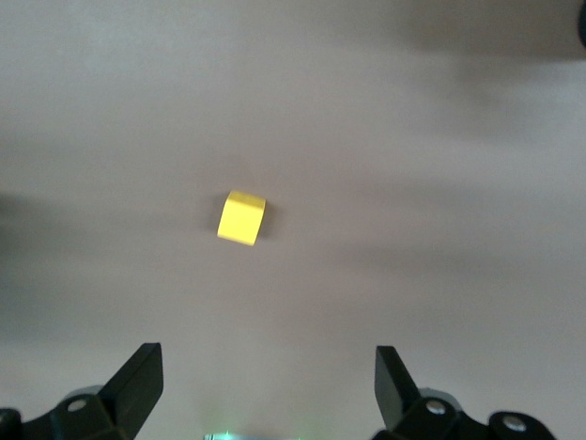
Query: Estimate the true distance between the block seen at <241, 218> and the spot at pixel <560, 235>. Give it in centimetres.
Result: 45.9 centimeters
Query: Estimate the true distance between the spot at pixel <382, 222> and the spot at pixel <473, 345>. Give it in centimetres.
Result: 27.1 centimeters
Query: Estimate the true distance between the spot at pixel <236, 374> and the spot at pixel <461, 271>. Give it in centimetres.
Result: 39.9 centimeters
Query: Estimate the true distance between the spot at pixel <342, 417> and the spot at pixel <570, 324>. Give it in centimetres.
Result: 40.7 centimeters
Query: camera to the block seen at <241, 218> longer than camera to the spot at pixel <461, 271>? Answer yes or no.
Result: No
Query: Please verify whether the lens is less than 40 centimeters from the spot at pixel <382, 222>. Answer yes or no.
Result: No
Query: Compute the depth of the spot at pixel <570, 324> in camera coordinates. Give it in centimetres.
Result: 57.1 centimeters
